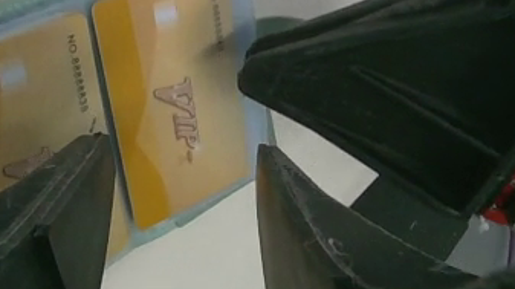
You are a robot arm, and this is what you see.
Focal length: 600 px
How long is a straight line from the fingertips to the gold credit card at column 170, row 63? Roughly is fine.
7 centimetres

